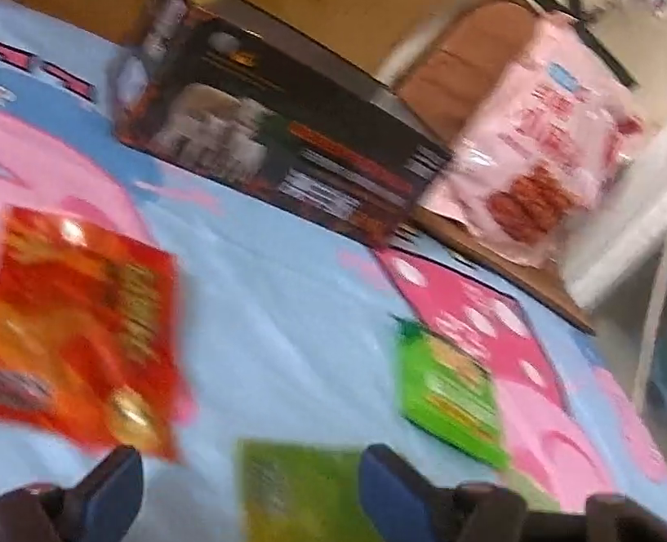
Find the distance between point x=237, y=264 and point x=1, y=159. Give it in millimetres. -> 120 millimetres
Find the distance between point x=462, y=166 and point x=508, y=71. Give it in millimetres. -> 107 millimetres
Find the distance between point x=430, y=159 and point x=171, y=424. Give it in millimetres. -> 255 millimetres
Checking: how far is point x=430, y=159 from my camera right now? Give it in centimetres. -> 38.2 centimetres
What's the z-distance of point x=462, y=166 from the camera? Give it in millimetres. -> 575 millimetres
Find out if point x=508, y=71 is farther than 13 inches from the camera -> yes
